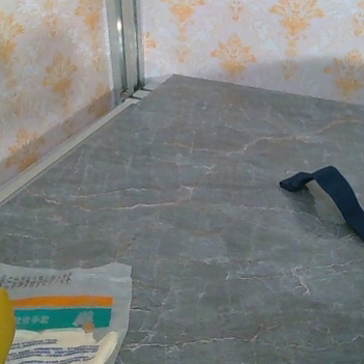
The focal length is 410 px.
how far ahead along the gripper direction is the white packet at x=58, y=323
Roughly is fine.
I'd say 3 inches.

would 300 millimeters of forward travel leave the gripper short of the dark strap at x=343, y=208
no

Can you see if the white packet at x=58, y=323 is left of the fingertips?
yes

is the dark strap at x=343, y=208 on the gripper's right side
yes

